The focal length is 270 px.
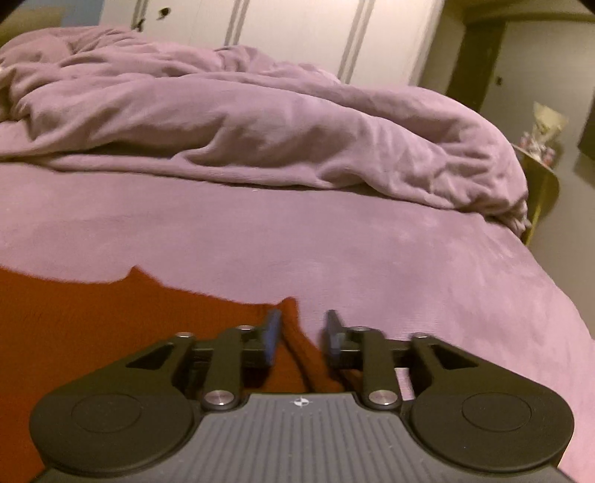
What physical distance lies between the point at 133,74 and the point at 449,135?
1.995ft

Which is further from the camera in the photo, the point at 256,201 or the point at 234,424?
the point at 256,201

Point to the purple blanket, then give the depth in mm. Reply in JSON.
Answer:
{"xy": [260, 130], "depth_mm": 304}

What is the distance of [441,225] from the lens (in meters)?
0.328

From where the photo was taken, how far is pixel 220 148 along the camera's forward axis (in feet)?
0.981

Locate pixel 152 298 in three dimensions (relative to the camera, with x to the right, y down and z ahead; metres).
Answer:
(-0.085, 0.027, 0.140)

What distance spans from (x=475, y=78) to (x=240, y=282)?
138.88 inches

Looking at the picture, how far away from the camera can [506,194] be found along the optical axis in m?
0.389

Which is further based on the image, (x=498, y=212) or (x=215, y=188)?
(x=498, y=212)

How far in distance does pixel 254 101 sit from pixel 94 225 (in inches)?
9.16

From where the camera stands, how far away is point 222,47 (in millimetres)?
624

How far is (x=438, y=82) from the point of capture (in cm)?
286.2

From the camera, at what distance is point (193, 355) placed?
82 millimetres

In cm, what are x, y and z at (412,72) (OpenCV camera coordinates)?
(77.6, -123.5, 152.6)

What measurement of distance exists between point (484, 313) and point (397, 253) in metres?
0.102

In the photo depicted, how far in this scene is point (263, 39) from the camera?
4.755ft

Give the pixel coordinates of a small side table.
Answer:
(539, 178)

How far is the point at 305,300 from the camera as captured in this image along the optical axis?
18.5 cm
